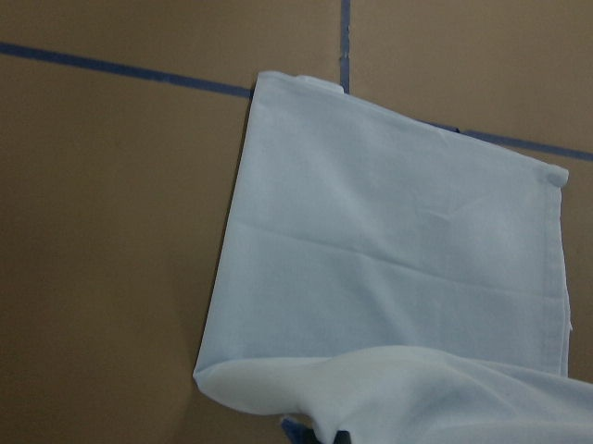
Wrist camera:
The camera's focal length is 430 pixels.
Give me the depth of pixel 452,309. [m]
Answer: Looks like 0.403 metres.
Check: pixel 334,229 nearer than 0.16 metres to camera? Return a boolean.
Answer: False
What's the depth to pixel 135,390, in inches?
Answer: Depth: 12.6 inches.
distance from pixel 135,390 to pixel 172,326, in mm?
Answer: 53 millimetres
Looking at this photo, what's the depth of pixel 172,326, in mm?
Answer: Maybe 338 millimetres.
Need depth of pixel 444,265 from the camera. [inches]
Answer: About 16.1 inches.
